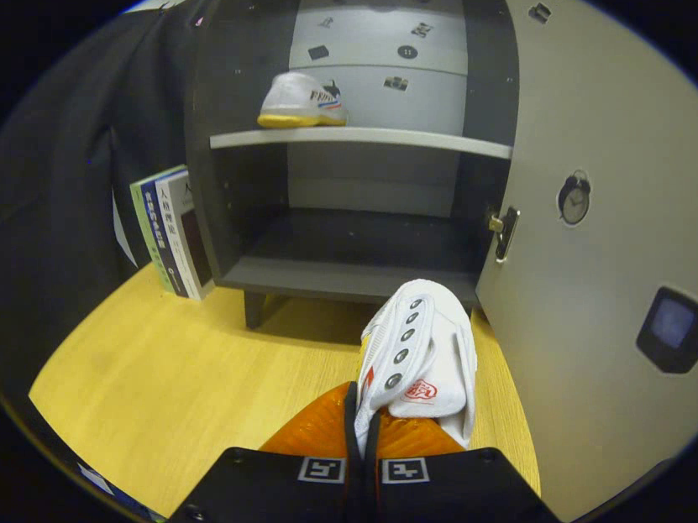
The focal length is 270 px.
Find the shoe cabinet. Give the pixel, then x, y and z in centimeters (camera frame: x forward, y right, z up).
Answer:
(218, 130), at (27.1, -15.9, 18.3)

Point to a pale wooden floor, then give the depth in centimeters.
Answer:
[159, 382], 30.0 centimeters

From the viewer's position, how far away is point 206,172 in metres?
0.271

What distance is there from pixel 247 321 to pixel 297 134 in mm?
324

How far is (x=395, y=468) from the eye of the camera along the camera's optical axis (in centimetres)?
5.8

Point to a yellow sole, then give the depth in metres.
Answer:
(289, 122), 0.231 metres

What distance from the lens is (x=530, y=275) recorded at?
19.7 cm

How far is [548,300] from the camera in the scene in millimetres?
168

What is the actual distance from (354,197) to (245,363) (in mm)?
418

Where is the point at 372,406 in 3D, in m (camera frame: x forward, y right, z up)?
(0.100, 0.009, -0.070)

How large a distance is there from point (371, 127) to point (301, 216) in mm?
244

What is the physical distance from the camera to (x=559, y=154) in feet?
0.485

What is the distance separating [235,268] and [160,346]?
0.223 m

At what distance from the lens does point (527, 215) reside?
0.203m

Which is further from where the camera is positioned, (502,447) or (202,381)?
(202,381)

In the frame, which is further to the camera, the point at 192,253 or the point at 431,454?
the point at 192,253

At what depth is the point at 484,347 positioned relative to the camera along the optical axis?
14.61 inches

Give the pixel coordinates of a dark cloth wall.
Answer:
(67, 172)

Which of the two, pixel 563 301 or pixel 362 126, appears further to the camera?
pixel 362 126

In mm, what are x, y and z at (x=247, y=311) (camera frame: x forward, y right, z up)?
(407, -161, -89)

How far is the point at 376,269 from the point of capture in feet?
1.209
